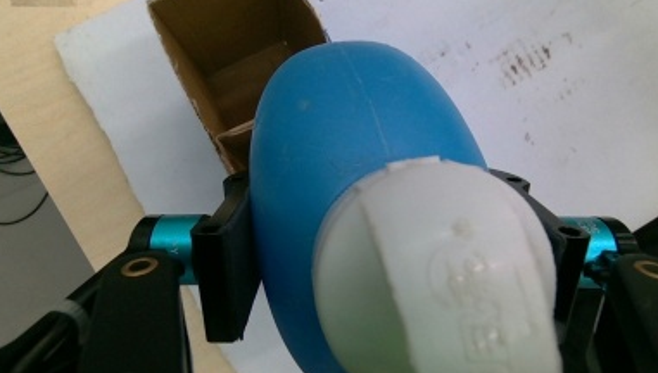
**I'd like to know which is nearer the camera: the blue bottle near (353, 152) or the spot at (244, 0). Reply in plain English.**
The blue bottle near (353, 152), I think.

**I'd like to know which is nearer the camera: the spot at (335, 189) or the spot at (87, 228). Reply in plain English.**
The spot at (335, 189), I think.

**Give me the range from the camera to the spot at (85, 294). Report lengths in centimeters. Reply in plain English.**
It's roughly 7.2 cm from the lens.

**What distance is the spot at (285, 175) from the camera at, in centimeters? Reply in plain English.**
8.4 cm from the camera.

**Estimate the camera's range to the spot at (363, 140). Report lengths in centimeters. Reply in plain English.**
I'd estimate 8.1 cm.

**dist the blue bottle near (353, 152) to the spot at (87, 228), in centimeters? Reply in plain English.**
Straight line: 43.6 cm.

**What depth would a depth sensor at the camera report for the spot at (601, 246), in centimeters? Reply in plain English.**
That's 8.2 cm.

